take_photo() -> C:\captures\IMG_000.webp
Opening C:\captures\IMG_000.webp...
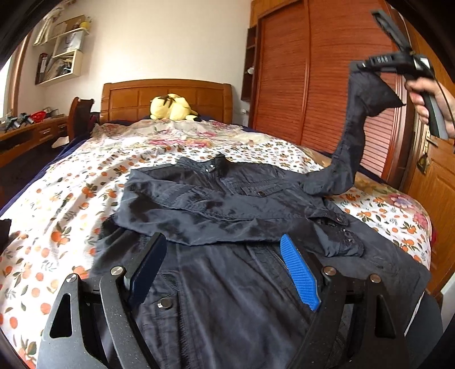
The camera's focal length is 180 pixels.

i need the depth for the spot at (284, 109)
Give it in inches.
47.4 in

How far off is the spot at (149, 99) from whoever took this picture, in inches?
56.9 in

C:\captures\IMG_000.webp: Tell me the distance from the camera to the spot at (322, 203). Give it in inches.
14.5 in

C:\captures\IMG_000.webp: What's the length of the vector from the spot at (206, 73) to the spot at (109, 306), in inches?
81.4 in

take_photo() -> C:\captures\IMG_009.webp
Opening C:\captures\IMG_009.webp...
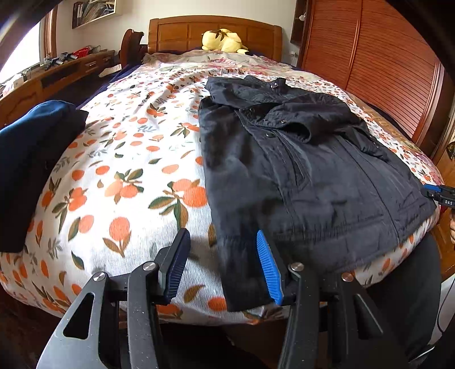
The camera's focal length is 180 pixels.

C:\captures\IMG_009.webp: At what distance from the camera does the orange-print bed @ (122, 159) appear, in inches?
7.9 in

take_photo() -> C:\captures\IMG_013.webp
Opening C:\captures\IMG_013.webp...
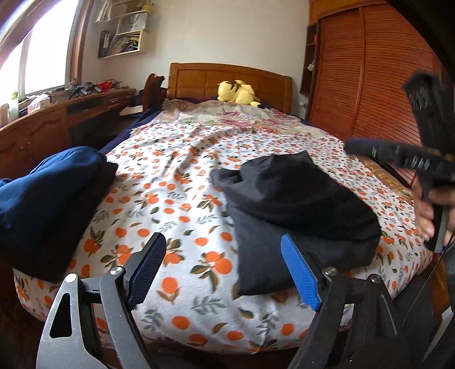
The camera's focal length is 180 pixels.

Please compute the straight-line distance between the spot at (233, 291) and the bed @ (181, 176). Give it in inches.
12.2 in

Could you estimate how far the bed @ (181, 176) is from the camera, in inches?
16.7 in

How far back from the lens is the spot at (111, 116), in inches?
48.3 in

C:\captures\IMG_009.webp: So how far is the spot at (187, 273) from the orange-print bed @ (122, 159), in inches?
6.7 in

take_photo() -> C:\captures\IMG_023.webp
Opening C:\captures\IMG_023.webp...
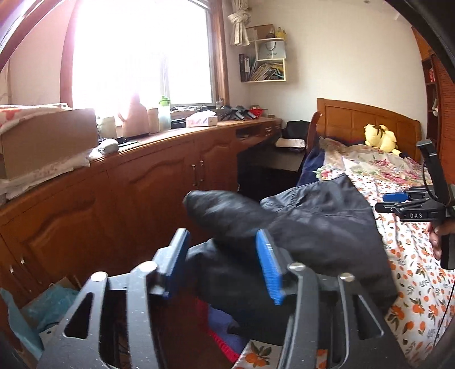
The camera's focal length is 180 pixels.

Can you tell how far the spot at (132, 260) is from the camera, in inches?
19.3 in

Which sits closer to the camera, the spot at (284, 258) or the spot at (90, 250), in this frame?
the spot at (284, 258)

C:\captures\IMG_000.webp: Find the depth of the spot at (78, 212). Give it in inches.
10.6 in

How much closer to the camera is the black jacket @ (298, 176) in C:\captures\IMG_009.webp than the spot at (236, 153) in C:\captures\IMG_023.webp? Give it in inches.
31.9 in

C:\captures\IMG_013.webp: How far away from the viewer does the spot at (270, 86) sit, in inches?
66.6 in

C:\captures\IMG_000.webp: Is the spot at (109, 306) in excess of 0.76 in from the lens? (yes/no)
yes

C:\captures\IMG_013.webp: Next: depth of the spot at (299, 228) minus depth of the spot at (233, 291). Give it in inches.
2.3 in

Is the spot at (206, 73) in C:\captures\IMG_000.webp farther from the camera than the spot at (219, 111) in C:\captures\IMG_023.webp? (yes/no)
yes

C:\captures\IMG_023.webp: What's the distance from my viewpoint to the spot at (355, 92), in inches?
50.2 in

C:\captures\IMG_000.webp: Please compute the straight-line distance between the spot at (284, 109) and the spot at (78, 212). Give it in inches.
54.8 in

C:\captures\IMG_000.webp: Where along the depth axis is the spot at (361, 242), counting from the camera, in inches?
9.3 in

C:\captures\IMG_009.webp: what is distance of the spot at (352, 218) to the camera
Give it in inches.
5.4 in

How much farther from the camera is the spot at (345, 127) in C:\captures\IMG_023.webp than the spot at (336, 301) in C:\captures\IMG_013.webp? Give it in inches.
54.1 in

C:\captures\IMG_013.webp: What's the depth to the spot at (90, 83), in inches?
39.2 in

